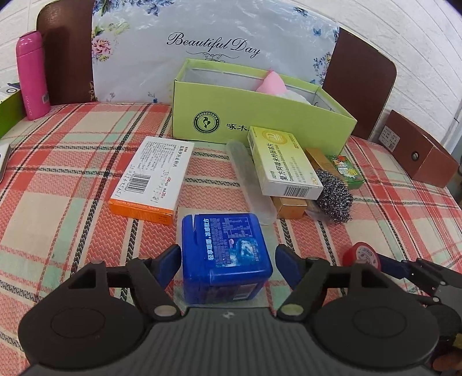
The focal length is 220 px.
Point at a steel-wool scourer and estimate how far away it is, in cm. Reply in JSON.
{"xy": [333, 197], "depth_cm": 22.7}
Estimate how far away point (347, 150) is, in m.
0.396
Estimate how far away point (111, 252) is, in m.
0.169
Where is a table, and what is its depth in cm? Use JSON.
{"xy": [86, 231], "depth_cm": 17.5}
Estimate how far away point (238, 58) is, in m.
0.350
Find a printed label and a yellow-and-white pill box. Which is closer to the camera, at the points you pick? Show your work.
Printed label: at (227, 254), depth ≈ 12.7 cm
Yellow-and-white pill box: at (283, 161), depth ≈ 23.6 cm
Compare the depths: 12.7 < 23.6
Closer to the camera: printed label
